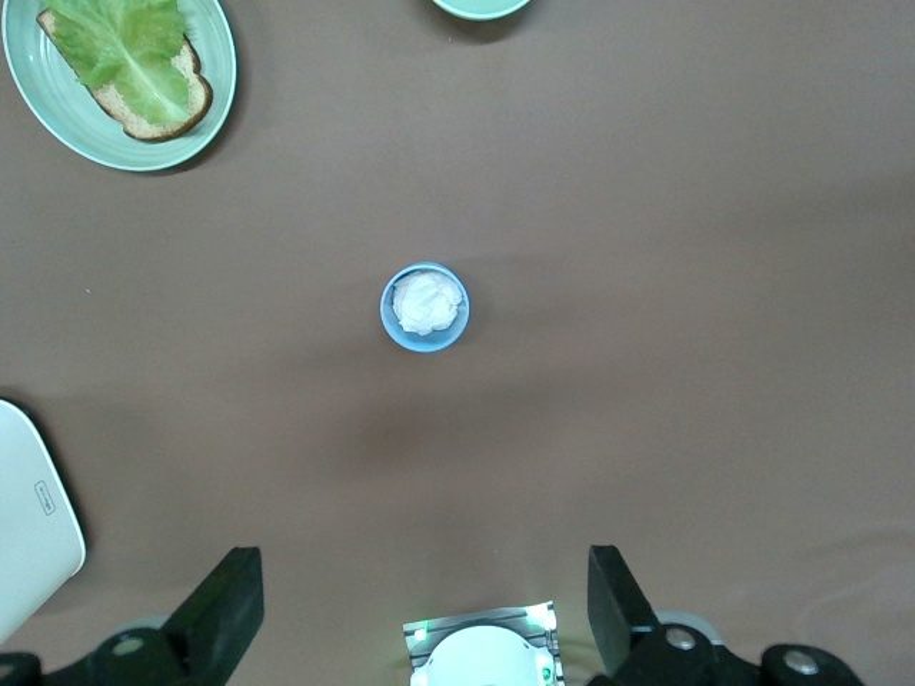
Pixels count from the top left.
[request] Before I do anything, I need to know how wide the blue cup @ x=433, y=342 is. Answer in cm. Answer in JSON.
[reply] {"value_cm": 9}
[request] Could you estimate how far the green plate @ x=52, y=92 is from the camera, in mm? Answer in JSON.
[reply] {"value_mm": 510}
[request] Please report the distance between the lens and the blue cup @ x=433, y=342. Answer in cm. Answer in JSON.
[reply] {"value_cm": 53}
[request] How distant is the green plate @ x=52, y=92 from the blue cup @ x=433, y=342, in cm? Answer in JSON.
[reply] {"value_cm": 42}
